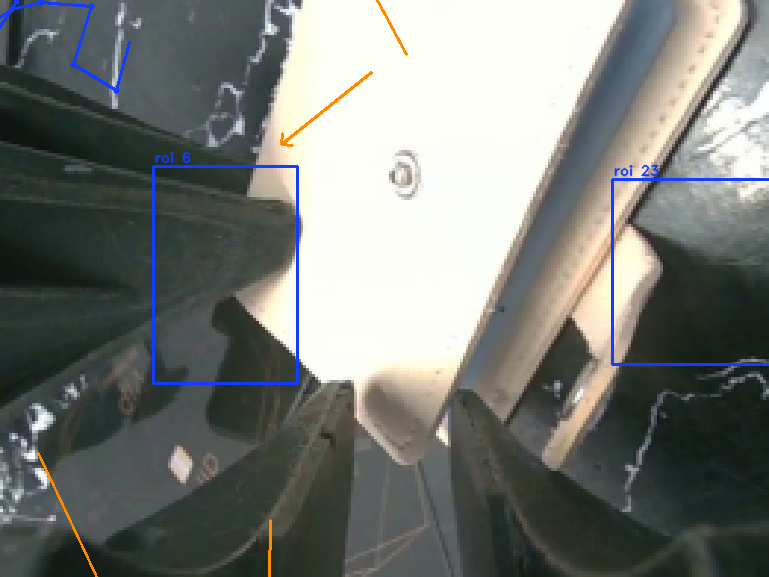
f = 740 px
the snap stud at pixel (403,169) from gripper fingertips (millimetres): 47
